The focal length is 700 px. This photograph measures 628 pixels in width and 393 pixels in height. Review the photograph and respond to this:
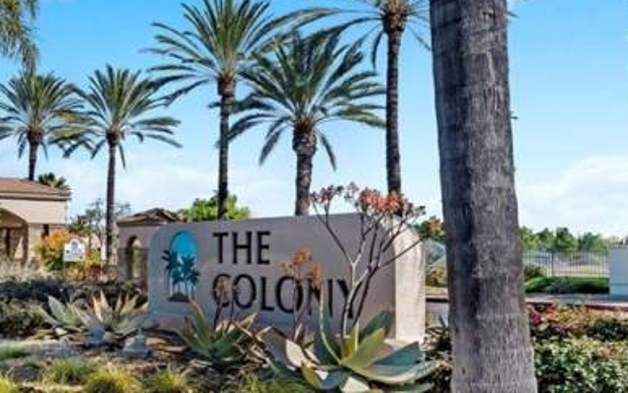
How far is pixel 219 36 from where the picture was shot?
1094 inches

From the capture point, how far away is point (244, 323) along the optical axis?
7119 mm

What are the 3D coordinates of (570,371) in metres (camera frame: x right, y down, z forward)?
(1.81, 1.26, 5.26)

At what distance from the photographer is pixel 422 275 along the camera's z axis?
291 inches

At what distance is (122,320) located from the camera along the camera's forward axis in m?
9.45

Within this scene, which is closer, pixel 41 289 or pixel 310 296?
pixel 310 296

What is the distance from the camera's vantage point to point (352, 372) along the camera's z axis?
18.4ft

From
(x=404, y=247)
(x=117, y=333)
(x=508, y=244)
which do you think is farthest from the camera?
(x=117, y=333)

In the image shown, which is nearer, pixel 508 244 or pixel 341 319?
pixel 508 244

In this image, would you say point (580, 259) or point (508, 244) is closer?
point (508, 244)

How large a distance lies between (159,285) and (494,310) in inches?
265

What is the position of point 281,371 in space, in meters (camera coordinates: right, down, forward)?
(-0.28, 1.45, 5.79)

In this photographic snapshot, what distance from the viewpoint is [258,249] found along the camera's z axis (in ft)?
28.2

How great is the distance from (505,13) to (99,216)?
150 feet

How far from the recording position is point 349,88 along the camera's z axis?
27.1 meters

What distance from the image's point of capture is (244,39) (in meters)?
28.1

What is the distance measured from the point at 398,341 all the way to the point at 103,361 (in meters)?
3.48

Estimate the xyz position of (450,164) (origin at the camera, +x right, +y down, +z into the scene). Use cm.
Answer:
(82, -19, 450)

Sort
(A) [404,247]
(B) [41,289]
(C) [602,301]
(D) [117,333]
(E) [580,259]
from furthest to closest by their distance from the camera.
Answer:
1. (E) [580,259]
2. (C) [602,301]
3. (B) [41,289]
4. (D) [117,333]
5. (A) [404,247]

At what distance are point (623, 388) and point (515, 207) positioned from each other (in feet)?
5.06

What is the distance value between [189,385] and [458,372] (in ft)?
8.67

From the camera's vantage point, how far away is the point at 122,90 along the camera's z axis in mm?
35532

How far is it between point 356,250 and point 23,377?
3735 mm
